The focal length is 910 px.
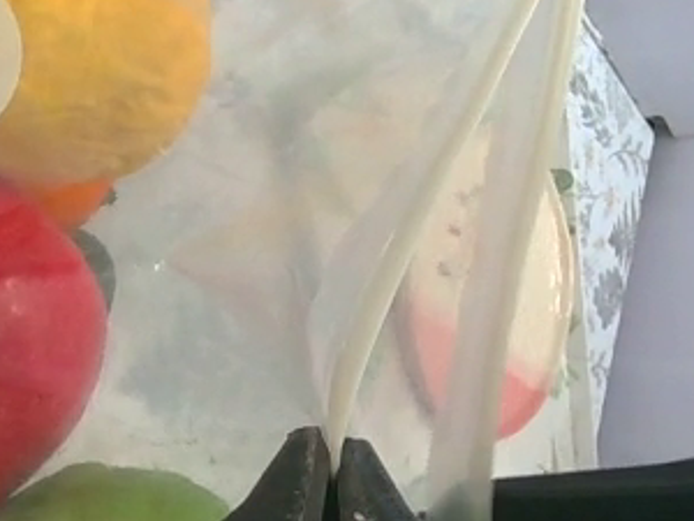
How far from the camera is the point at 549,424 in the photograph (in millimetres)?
705

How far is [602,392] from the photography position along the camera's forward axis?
809mm

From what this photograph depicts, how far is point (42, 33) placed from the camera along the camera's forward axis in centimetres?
16.8

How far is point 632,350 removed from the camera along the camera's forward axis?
856 mm

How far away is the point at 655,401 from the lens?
82.3 cm

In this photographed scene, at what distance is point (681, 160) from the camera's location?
2.992 ft

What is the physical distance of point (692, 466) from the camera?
0.158 meters

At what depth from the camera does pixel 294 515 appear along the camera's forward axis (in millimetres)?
103
